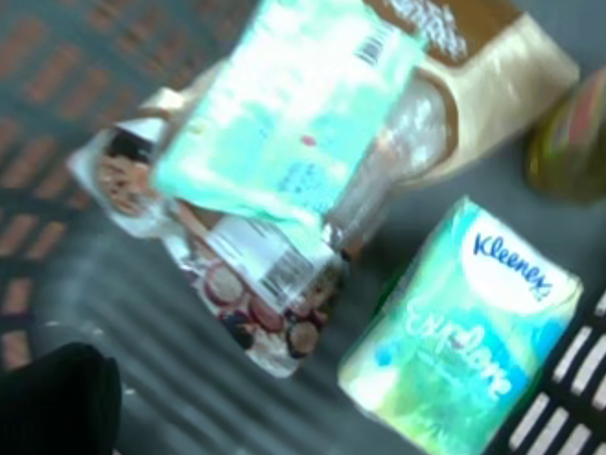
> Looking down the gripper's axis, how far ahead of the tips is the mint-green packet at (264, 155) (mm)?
163 mm
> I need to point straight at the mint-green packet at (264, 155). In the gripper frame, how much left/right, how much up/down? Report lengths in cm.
left by 6 cm, down by 4 cm
